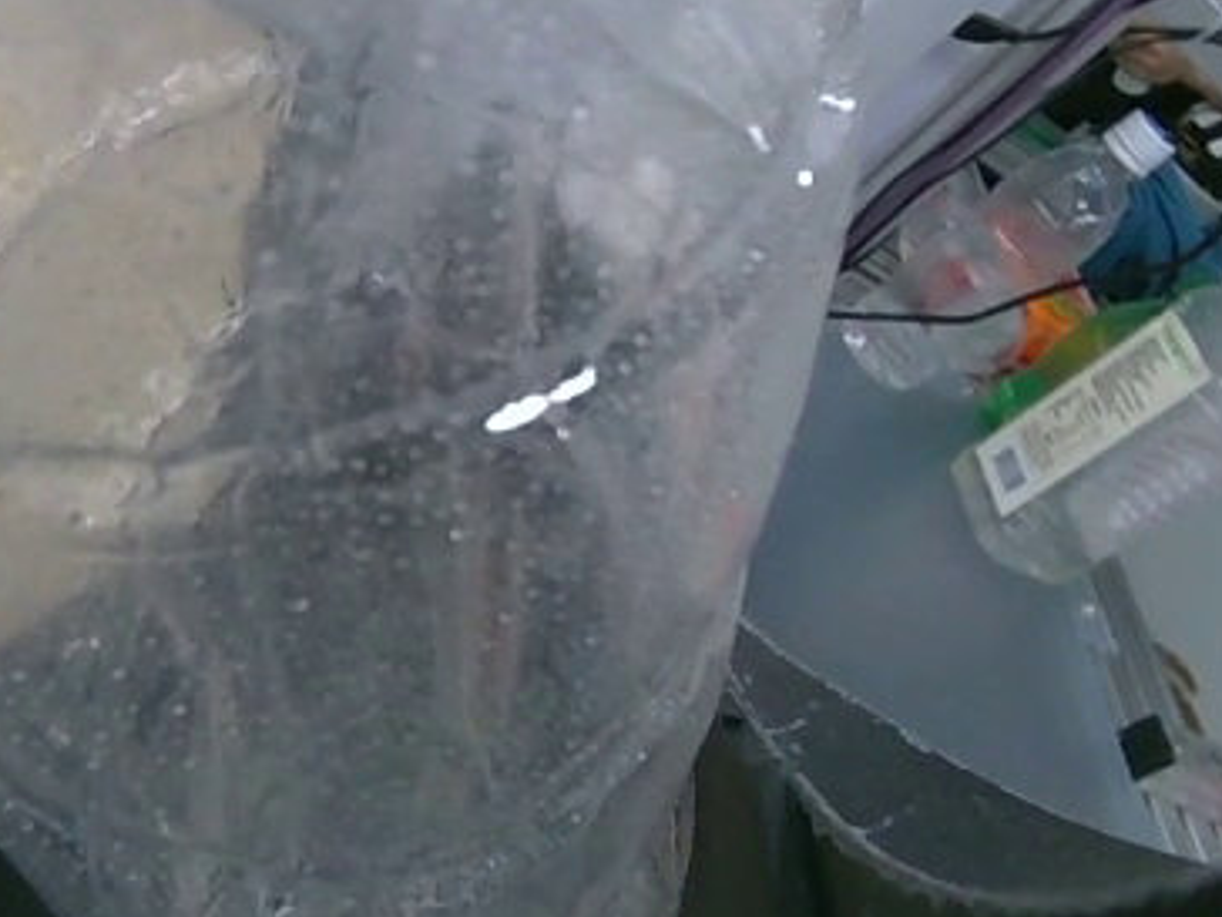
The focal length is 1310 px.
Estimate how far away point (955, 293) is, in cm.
81.5
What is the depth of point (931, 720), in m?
0.634
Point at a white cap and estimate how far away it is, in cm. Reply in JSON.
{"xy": [1139, 139], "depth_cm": 70.5}
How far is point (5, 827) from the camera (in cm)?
7.9
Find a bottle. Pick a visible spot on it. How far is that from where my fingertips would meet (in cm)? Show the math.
Where the fingertips would meet: at (412, 570), depth ≈ 14.8 cm
Bottle: at (1176, 411), depth ≈ 68.6 cm
Ahead = object depth - fingertip depth = 68.6 - 14.8 = 53.8 cm
Right of the fingertips ≈ 37.3 cm
Down from the fingertips ≈ 0.6 cm
Total distance = √(ahead² + right² + down²) = √(53.8² + 37.3² + 0.6²) = 65.5 cm
